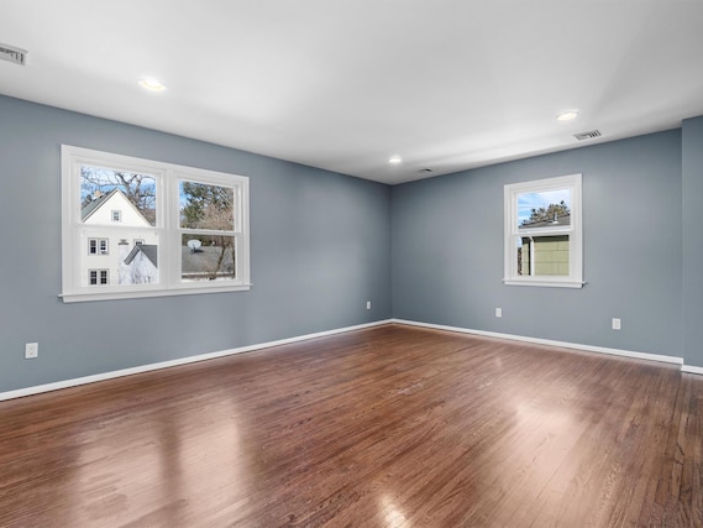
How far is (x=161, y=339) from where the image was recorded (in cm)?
393

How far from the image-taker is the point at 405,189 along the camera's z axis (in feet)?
21.6

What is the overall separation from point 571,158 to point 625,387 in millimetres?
2850

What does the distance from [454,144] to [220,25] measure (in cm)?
302

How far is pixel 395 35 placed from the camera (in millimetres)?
2306

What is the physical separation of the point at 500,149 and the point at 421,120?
4.89ft

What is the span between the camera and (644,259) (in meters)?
4.14

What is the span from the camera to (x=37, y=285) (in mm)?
3213

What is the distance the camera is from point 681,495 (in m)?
1.74

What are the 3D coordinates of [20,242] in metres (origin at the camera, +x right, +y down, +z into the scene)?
(-2.82, -0.18, 3.14)

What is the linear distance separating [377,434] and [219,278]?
9.57 ft

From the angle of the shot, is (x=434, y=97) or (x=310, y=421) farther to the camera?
(x=434, y=97)

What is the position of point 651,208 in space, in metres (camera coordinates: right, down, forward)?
(3.37, -0.62, 4.09)

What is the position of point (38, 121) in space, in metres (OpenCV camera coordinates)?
(-2.75, -1.25, 3.24)

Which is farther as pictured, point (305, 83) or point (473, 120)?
point (473, 120)

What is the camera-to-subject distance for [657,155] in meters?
4.05

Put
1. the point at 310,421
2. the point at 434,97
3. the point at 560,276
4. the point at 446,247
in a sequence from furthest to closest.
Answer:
the point at 446,247 → the point at 560,276 → the point at 434,97 → the point at 310,421

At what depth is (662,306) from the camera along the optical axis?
13.2 ft

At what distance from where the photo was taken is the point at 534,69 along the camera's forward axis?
8.89ft

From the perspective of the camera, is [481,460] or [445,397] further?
[445,397]

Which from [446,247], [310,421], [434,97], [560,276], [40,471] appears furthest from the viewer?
[446,247]

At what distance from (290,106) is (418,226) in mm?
3569

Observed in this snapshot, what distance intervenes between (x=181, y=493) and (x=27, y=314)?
248 cm
